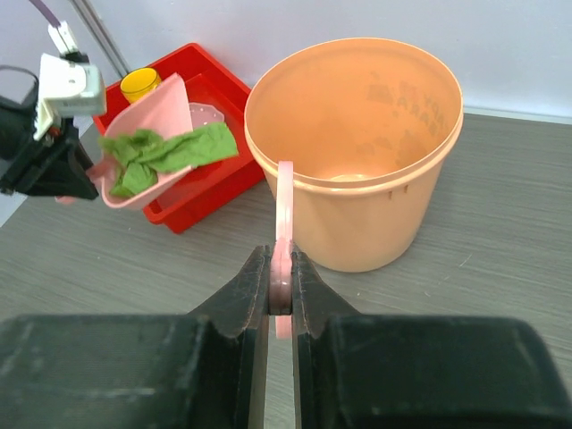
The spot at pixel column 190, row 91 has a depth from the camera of 84.6 cm.
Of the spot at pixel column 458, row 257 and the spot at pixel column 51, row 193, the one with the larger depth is the spot at pixel column 458, row 257.
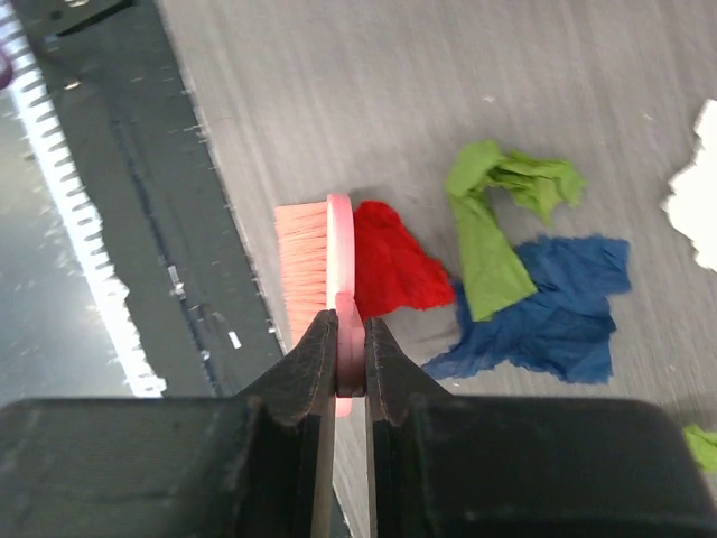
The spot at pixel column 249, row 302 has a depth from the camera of 30.2 cm.
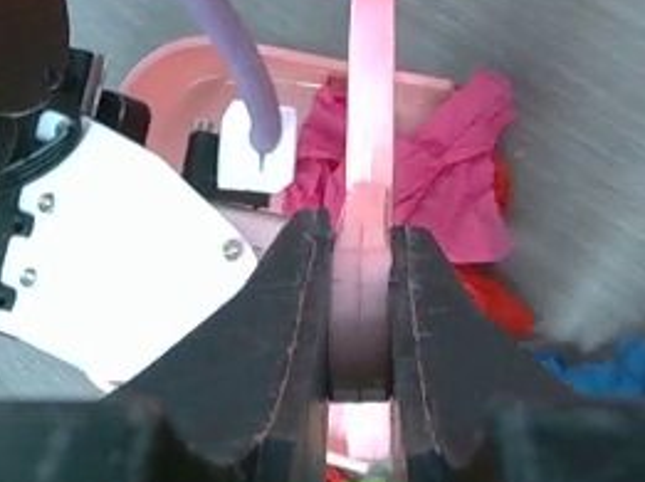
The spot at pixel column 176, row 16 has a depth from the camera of 40.8 cm.
